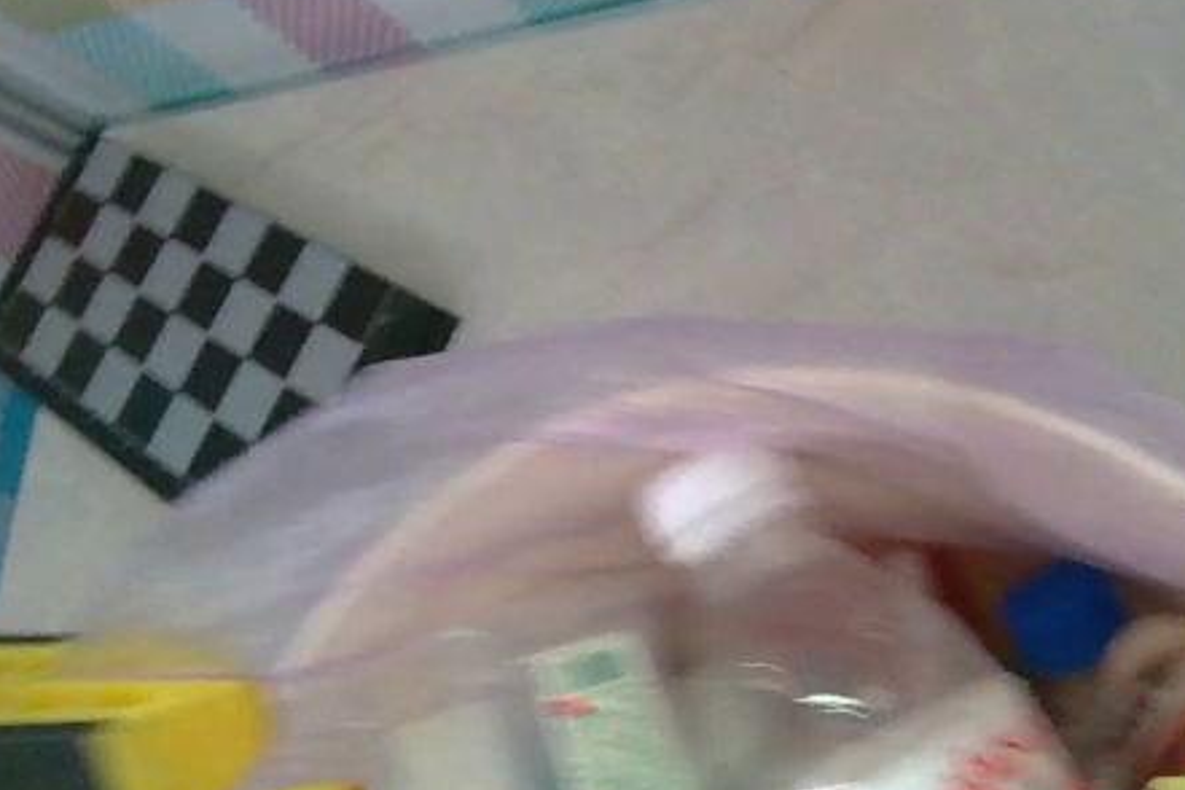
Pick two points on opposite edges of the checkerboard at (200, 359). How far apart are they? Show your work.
True span ≈ 17.8 cm
Opposite edges: (138, 476), (276, 220)
Span in the image = √((276 - 138)² + (476 - 220)²) = 291 px
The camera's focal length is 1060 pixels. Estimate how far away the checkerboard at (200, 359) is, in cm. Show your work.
Depth = focal length × true span / span in the image = 1060 × 17.8 / 291 = 64.8 cm
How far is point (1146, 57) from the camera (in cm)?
49.9
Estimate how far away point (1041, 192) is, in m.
0.504
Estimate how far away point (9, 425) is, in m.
0.802
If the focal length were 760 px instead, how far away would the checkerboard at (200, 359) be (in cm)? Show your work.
Depth = focal length × true span / span in the image = 760 × 17.8 / 291 = 46.5 cm
